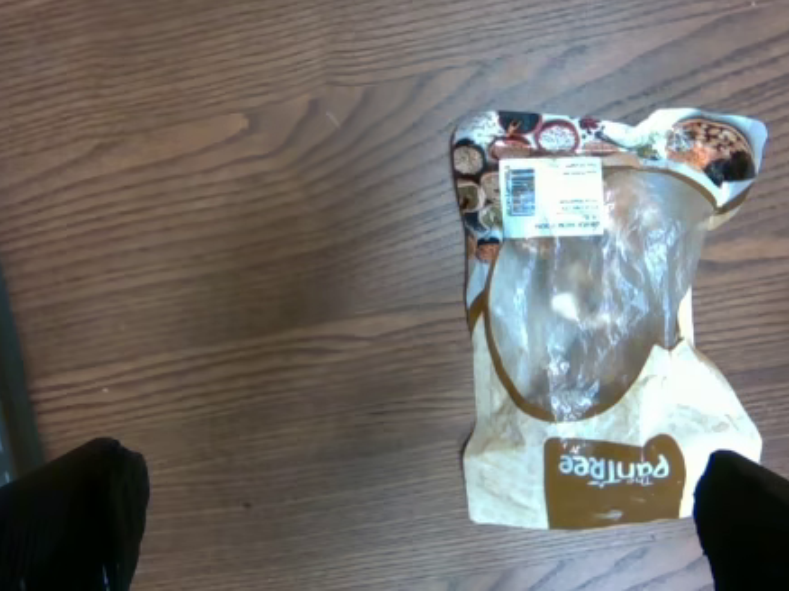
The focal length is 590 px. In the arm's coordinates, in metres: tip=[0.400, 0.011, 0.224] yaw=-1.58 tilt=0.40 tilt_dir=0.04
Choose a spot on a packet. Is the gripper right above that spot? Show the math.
Packet: pixel (595, 197)
Going straight down, the gripper lands at: (419, 306)
Offset right in the image ≈ 0.083 m
Offset up in the image ≈ 0.058 m
Image right, in the arm's axes = (cos(yaw), sin(yaw)) = (cos(-1.58), sin(-1.58)) = (-0.009, -1.000)
Image up, in the arm's axes = (-sin(yaw), cos(yaw)) = (1.000, -0.009)
Move = offset right * image right + offset up * image up = 0.083 * (-0.009, -1.000) + 0.058 * (1.000, -0.009) = (0.057, -0.084) m
New position = tip + move = (0.400, 0.011) + (0.057, -0.084) = (0.457, -0.073) m
Length of the move = sqrt(0.057^2 + (-0.084)^2) = 0.102 m
Lined up (within 0.02 m)? 0.102 >= 0.02, so no
